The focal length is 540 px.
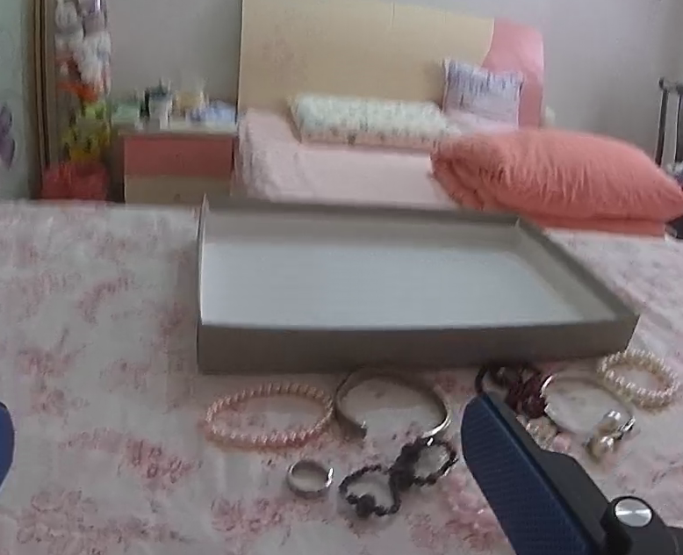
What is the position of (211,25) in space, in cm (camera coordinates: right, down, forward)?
(-52.4, -107.6, 207.1)

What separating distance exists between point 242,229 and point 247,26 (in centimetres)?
188.7

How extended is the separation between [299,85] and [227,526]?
2202 mm

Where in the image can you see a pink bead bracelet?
[268, 424]

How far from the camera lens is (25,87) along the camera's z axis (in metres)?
1.797

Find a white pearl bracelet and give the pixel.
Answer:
(636, 378)

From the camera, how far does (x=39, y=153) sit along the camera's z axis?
2063mm

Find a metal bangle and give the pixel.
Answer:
(389, 402)

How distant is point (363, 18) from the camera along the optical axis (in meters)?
2.147

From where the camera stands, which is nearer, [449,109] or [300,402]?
[300,402]

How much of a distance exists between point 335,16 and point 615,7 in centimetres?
163.7

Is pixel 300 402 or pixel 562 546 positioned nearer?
pixel 562 546

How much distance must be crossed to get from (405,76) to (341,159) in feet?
2.478

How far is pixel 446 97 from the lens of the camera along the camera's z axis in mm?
2304

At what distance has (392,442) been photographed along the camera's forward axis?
0.280 metres

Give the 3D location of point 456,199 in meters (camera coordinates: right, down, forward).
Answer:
(0.353, -0.229, 1.598)

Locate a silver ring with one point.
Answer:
[311, 479]

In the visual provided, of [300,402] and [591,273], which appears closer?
[300,402]

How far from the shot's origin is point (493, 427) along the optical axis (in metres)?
0.104

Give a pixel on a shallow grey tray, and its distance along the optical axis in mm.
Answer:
(401,350), 324 mm

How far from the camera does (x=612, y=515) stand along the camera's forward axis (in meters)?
0.071

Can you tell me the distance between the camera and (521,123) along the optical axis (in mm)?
2438
